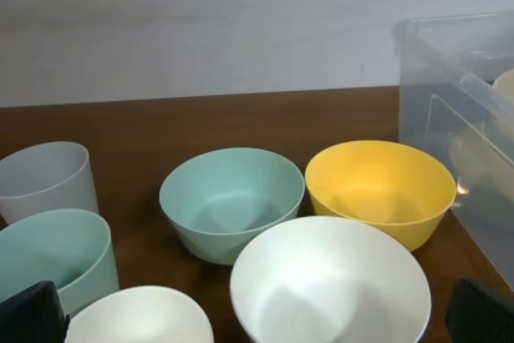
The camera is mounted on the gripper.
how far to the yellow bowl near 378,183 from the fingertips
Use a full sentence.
The separation between the fingertips and the yellow bowl near 378,183 measures 316 mm.

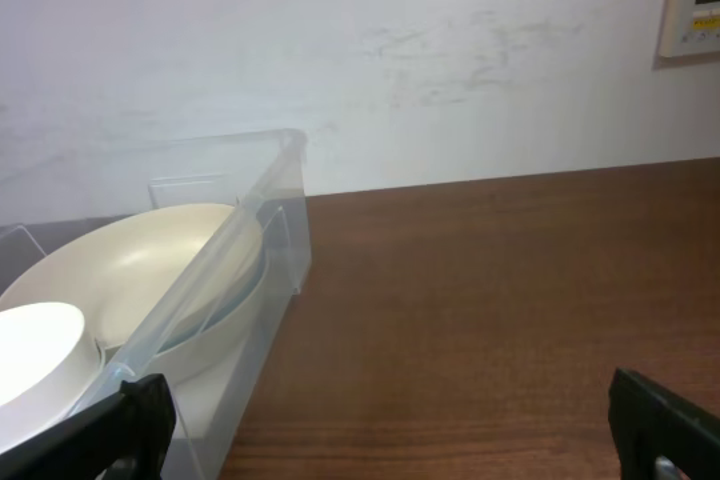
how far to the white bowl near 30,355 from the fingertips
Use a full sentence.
The separation between the fingertips and the white bowl near 30,355 measures 184 mm.

